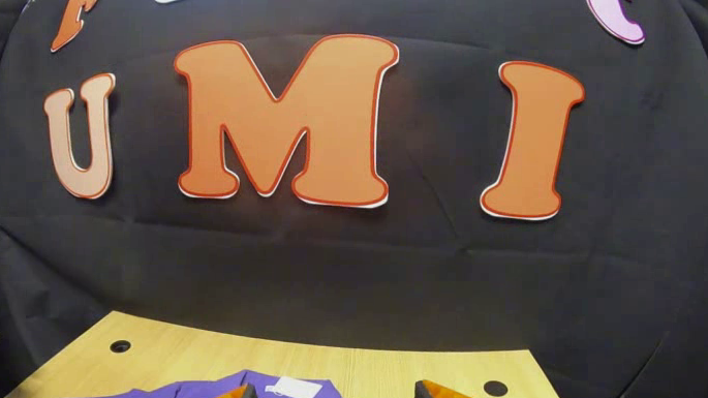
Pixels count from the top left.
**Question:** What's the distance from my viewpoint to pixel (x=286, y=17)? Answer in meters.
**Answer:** 0.438m.

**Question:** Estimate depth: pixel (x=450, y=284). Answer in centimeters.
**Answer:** 58.2cm.

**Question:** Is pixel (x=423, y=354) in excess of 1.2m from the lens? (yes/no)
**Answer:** No.

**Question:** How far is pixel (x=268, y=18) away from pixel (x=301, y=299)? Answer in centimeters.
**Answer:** 58.0cm.

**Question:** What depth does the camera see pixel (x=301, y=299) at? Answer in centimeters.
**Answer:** 61.8cm.

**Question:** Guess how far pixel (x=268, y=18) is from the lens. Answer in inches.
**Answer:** 17.3in.

